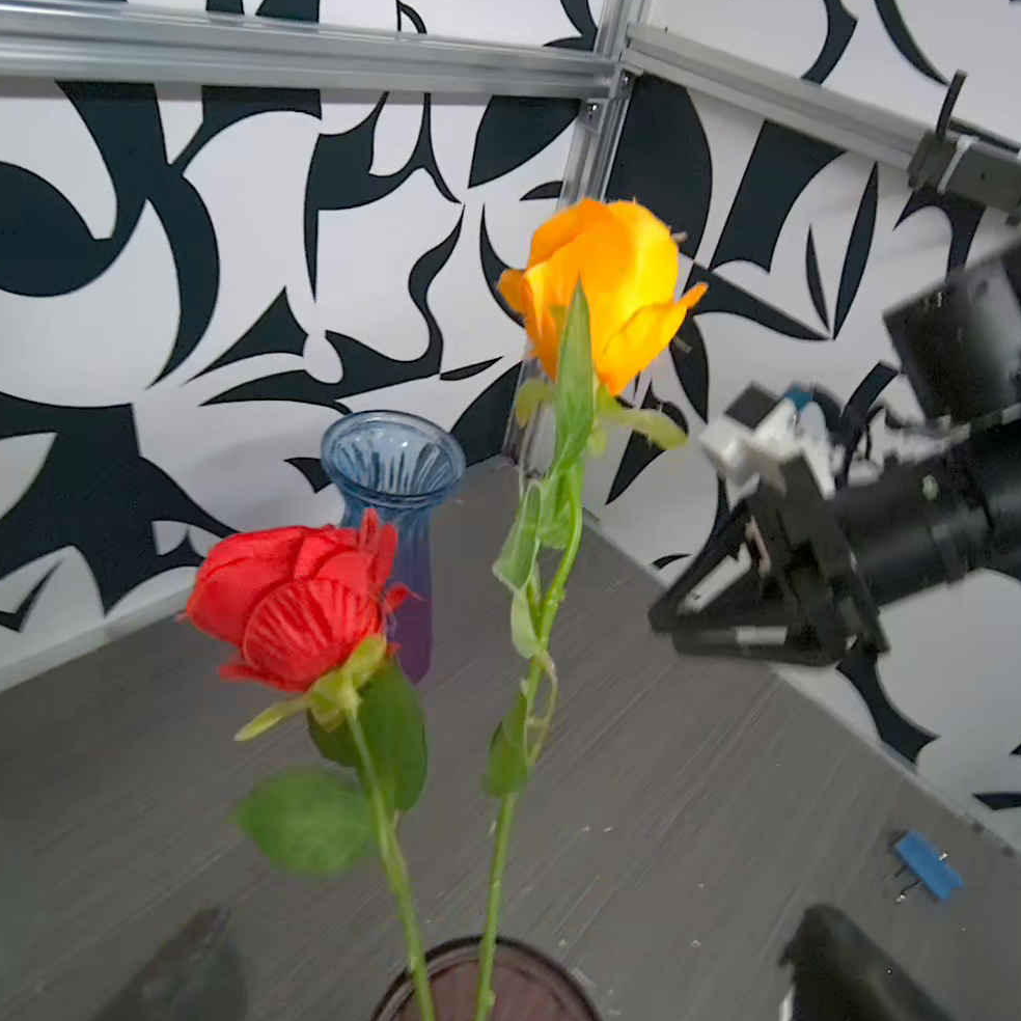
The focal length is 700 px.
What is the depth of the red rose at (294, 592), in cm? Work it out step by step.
Physical size: about 5.6 cm
Edge pixels: (283, 528), (311, 684)
Size in the image = sqrt((311 - 283)^2 + (684 - 528)^2) = 158 px
Depth = focal length * physical size / size in the image = 700 * 5.6 / 158 = 24.8 cm
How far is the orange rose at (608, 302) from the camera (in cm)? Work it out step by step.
Physical size: about 6.4 cm
Edge pixels: (537, 231), (659, 352)
Size in the image = sqrt((659 - 537)^2 + (352 - 231)^2) = 172 px
Depth = focal length * physical size / size in the image = 700 * 6.4 / 172 = 26.0 cm
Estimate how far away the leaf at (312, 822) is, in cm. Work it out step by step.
Physical size: about 4.9 cm
Edge pixels: (267, 777), (352, 862)
Size in the image = sqrt((352 - 267)^2 + (862 - 777)^2) = 120 px
Depth = focal length * physical size / size in the image = 700 * 4.9 / 120 = 28.6 cm
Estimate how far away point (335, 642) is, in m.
0.25
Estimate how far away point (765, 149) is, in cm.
63.9
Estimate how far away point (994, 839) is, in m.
0.71
